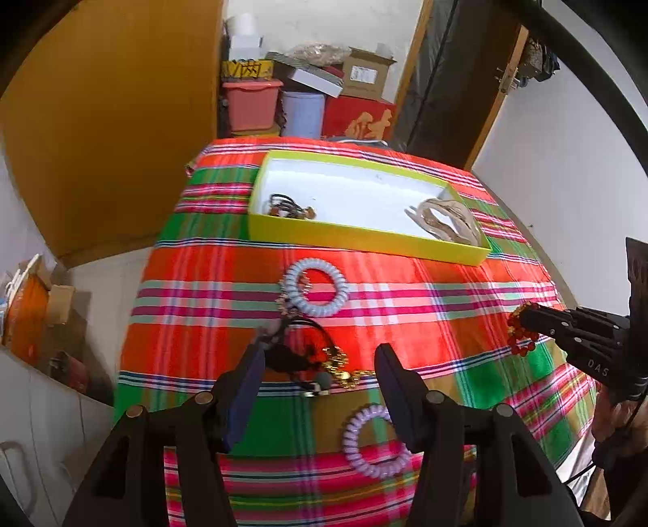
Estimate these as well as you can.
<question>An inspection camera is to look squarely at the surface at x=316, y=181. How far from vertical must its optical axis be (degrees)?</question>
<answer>1</answer>
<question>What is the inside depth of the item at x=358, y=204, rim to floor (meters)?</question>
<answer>0.030</answer>
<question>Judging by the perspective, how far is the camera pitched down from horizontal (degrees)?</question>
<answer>48</answer>
